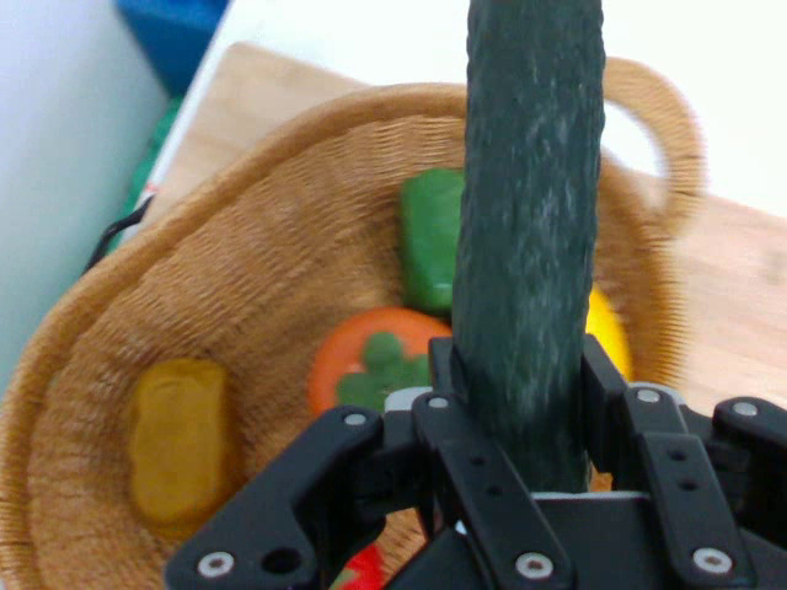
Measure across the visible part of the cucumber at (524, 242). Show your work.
Actual span ≈ 3.0 cm
Endpoints: (460, 240), (593, 246)
Span in pixels = √((593 - 460)² + (246 - 240)²) = 133 px
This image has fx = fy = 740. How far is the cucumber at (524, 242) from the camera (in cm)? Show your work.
Distance from the camera = focal length · actual span / span in pixels = 740 · 3.0 / 133 = 16.7 cm
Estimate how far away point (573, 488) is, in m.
0.173
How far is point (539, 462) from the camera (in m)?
0.167
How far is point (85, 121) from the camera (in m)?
0.603
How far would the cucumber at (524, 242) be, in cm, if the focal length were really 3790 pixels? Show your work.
Distance from the camera = focal length · actual span / span in pixels = 3790 · 3.0 / 133 = 85.5 cm
